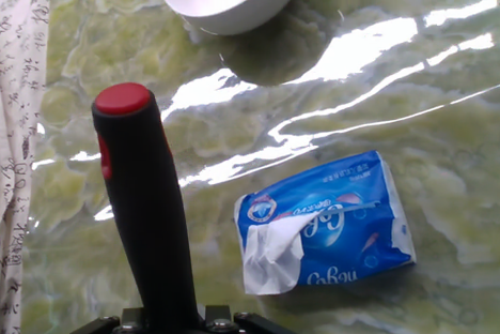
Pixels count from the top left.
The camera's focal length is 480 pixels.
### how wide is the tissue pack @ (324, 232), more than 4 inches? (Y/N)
Y

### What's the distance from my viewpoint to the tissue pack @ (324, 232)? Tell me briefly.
In camera coordinates, the tissue pack @ (324, 232) has a depth of 0.415 meters.

